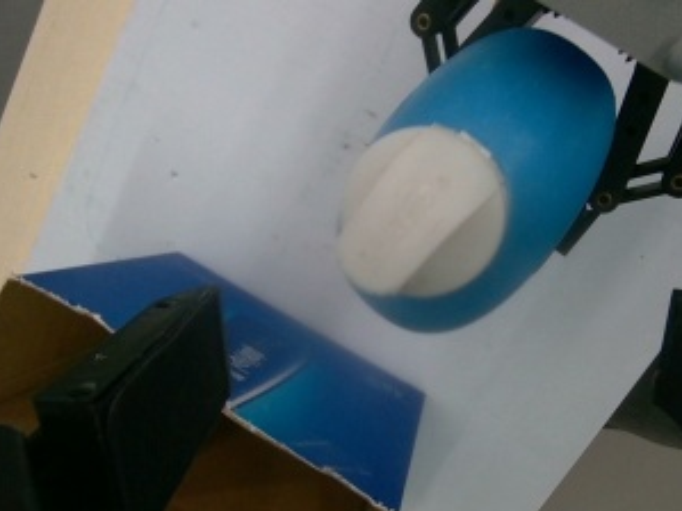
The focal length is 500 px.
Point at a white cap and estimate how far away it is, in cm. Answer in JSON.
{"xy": [425, 204], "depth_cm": 8.9}
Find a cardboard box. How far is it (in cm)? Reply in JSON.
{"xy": [256, 493], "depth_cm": 35.0}
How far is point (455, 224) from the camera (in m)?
0.088
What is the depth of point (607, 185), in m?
0.164
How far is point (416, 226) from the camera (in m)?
0.089
